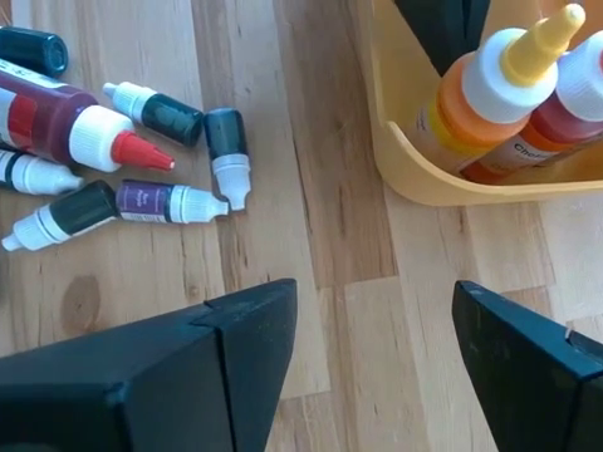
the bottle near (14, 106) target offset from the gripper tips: Left 14.5 cm, then up 4.4 cm, then forward 7.7 cm.
